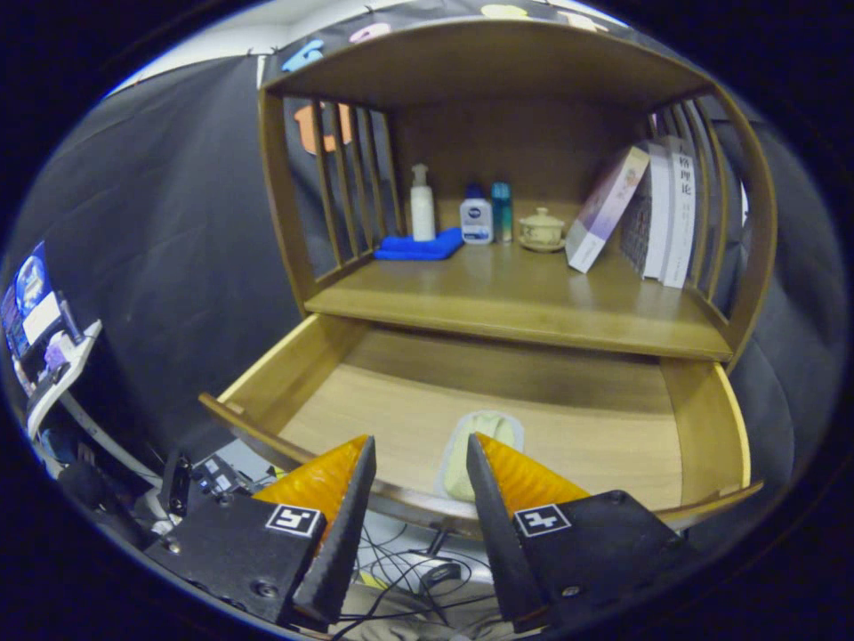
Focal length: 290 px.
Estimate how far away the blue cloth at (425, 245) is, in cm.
53.8
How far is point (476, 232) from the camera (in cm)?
52.9
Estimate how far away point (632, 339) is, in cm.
22.6
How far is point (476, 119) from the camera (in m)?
0.408
